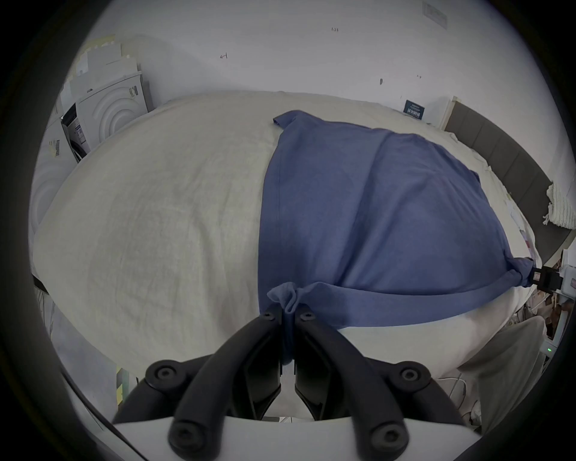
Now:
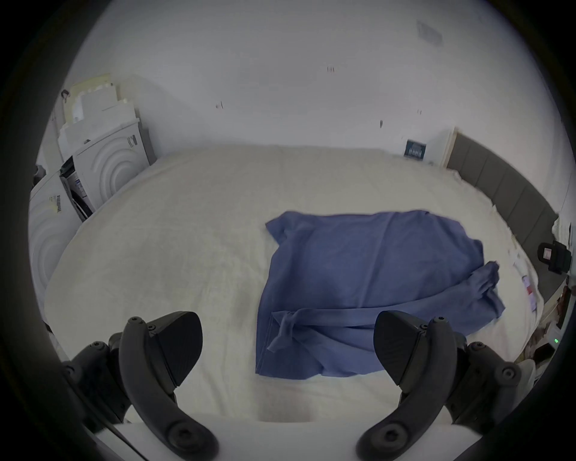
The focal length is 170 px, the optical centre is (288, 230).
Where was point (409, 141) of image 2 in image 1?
[408, 101]
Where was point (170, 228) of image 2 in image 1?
[177, 132]
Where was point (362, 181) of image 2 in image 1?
[361, 113]
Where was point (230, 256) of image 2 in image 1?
[239, 136]
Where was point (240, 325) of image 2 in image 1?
[246, 174]
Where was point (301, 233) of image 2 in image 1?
[307, 122]
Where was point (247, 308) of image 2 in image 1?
[255, 162]
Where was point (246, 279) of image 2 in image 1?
[254, 146]
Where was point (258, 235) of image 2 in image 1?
[266, 126]
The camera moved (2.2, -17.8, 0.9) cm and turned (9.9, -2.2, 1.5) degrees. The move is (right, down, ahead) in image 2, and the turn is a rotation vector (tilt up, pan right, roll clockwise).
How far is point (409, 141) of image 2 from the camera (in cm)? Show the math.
Match in image 1: (408, 101)
Lens distortion: too large to triangulate
Depth by eye ≈ 84.4 cm
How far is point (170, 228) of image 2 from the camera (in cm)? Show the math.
Match in image 1: (177, 132)
Lens distortion: too large to triangulate
Depth by eye ≈ 36.6 cm
